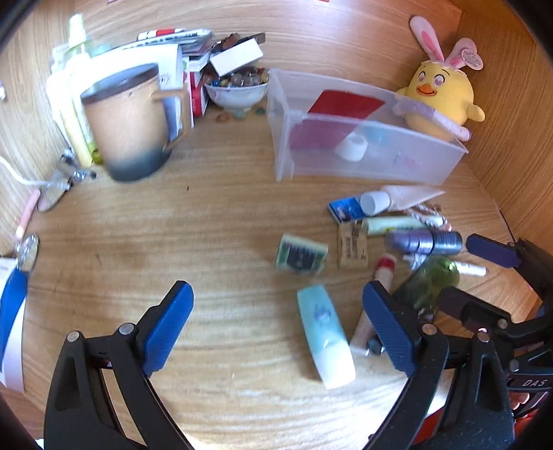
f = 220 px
Query: Assess if the point at <137, 89> is at a larger distance from the camera than the point at <376, 50>.
Result: No
Query: The point at <316, 264> is how far from the camera (inches)?
Result: 6.0 inches
Query: Estimate the distance from the camera to the point at <423, 195>. Give it in inches.
Result: 8.3 inches
Query: So how far is the point at <159, 325> from the point at <423, 195> (inches)?
Result: 10.5 inches
Query: Say which is more distant from the camera: the point at <159, 325> or the point at <180, 220>.
Result: The point at <180, 220>
Query: What distance is the point at <205, 214> from the camera at (inches)?
Result: 7.4 inches
